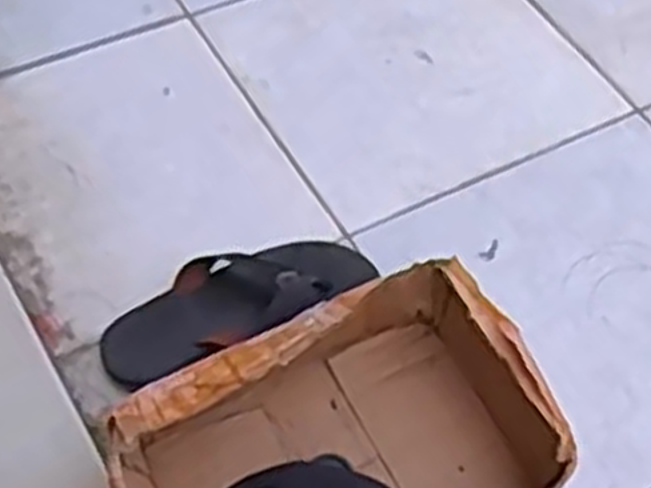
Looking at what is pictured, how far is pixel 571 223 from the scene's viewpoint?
1159 mm

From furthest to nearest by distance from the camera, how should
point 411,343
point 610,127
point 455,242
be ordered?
point 610,127
point 455,242
point 411,343

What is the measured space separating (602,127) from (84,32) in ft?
2.079

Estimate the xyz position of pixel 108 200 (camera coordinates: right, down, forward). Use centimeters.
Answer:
(-23.1, -4.6, 119.3)

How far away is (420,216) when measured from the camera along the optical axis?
3.821 ft

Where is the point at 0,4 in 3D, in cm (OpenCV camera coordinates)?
(-39.3, -29.2, 137.8)

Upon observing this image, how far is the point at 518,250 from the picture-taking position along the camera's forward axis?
113.9 centimetres

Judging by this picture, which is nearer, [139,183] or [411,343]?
[411,343]

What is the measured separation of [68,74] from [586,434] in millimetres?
738

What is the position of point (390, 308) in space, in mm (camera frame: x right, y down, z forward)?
(62, 62, 1028)

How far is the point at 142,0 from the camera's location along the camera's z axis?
1.384 meters

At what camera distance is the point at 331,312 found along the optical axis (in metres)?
0.907

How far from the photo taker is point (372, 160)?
1.214 meters

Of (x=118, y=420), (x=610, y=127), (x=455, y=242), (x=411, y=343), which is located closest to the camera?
(x=118, y=420)

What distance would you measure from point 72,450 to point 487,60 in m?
0.699

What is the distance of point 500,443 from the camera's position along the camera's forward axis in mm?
980

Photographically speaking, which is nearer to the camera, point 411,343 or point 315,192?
point 411,343

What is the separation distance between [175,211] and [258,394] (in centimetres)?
26.7

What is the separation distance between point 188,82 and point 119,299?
1.087ft

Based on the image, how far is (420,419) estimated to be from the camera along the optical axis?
98.9cm

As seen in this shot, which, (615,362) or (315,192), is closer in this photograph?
(615,362)

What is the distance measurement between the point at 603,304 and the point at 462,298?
9.25 inches

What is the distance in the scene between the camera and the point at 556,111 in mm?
1268
